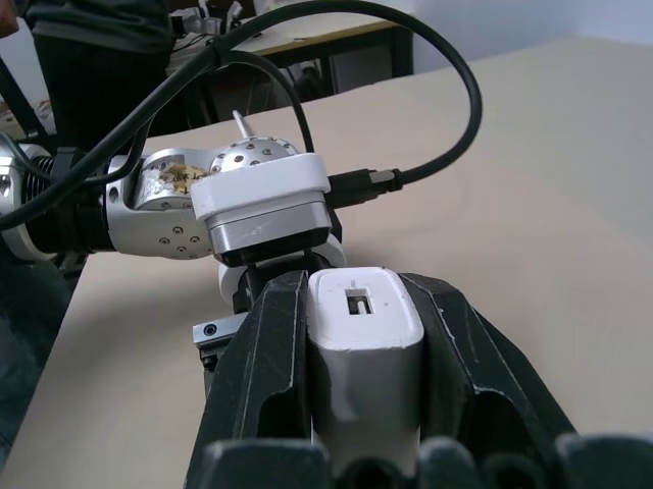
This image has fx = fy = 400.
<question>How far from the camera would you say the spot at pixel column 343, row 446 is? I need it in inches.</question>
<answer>That's 3.0 in.</answer>
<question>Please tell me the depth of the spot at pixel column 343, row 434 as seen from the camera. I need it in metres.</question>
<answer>0.076 m or so.</answer>
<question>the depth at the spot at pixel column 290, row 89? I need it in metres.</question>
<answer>The camera is 0.204 m from the spot at pixel column 290, row 89.</answer>
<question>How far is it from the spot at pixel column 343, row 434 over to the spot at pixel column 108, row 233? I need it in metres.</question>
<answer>I'd say 0.205 m.</answer>
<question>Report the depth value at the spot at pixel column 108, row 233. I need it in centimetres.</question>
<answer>23.1 cm from the camera.</answer>
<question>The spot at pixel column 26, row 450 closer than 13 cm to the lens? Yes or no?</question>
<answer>no</answer>
